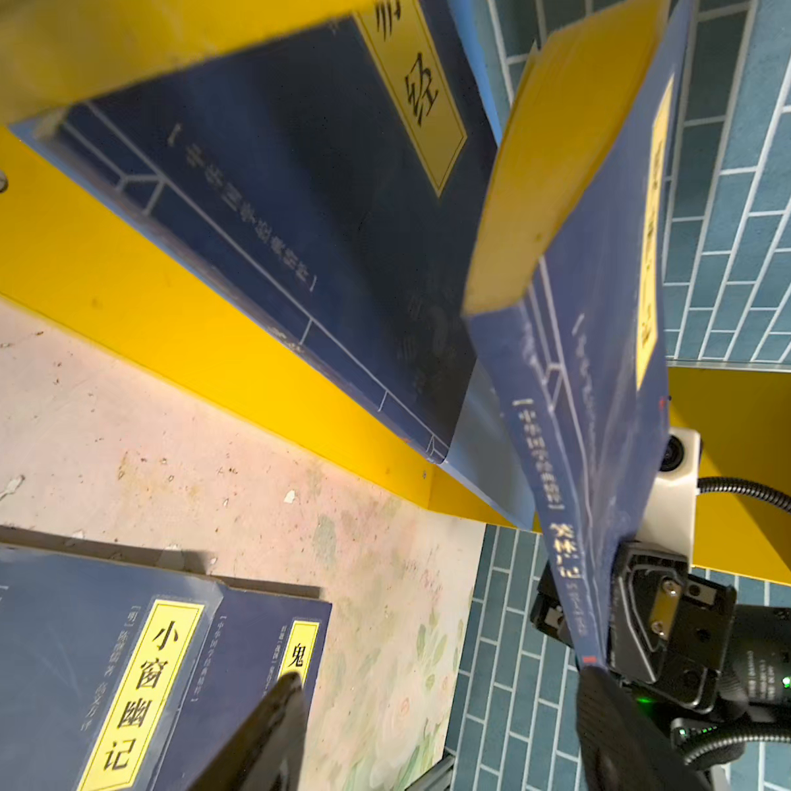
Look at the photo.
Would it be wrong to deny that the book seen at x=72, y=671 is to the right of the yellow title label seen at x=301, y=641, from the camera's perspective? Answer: No.
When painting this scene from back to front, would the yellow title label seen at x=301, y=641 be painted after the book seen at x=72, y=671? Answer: No.
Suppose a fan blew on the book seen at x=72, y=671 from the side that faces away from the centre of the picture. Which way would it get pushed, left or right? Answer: Right.
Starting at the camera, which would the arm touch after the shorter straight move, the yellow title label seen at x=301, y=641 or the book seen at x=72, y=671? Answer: The book.
